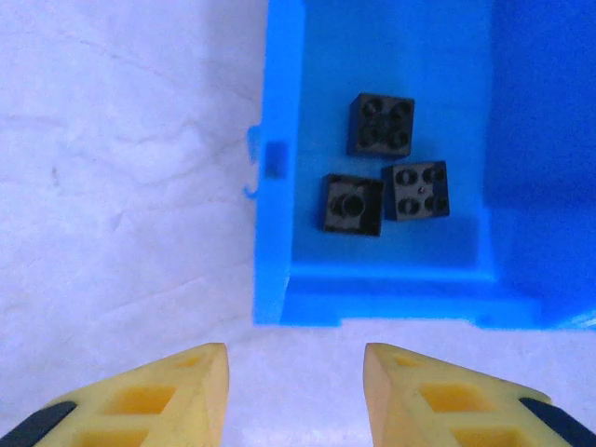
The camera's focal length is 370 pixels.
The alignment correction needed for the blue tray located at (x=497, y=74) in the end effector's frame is 12 cm right and 6 cm up.
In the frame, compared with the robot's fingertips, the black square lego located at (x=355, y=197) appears higher.
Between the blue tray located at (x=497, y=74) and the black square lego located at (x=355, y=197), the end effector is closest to the black square lego.
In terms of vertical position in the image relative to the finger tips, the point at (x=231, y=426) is further down.
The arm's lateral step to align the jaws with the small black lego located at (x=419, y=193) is 7 cm right.
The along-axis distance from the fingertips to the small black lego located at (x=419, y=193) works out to 12 cm.
